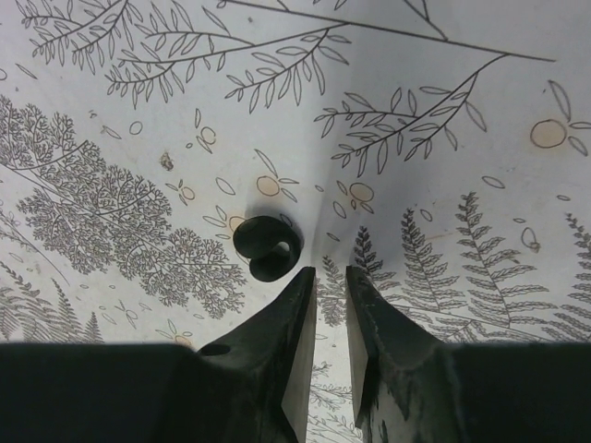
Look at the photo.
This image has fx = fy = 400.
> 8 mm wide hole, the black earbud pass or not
No.
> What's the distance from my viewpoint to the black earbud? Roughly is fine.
144 mm.
